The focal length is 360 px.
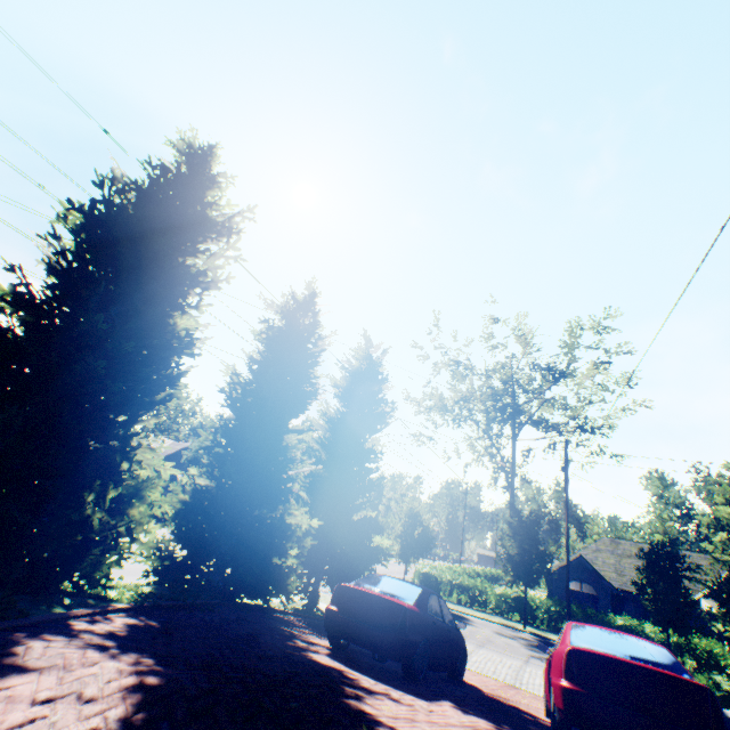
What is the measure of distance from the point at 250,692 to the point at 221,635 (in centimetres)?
268

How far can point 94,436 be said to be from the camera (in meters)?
6.60

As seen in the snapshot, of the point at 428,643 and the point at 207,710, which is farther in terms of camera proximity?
the point at 428,643

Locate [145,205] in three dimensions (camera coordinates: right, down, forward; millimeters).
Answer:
(-4991, -3617, 8297)

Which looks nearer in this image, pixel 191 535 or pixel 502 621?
pixel 191 535

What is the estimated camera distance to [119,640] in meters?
4.70

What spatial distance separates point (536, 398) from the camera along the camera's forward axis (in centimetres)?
2961

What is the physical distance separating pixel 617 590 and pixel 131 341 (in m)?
38.4

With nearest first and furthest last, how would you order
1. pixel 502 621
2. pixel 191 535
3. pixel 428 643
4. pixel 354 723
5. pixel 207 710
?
pixel 207 710, pixel 354 723, pixel 428 643, pixel 191 535, pixel 502 621

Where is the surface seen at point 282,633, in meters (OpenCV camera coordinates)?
(-1.68, 5.47, 7.43)

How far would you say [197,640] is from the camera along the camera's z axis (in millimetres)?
5570

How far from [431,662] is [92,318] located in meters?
9.14

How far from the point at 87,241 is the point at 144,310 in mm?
1591

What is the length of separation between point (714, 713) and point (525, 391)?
26637mm

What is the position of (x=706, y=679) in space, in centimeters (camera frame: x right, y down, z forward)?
(928, 854, 991)

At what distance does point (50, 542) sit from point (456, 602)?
28244 mm

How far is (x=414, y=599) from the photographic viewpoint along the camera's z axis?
7.28m

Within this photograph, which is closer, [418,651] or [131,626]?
[131,626]

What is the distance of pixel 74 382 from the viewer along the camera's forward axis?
6.11 metres

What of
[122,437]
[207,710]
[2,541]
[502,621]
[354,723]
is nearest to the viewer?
[207,710]

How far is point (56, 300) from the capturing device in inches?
302

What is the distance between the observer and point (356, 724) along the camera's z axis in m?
3.77

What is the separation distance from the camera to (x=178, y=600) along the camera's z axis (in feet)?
25.3
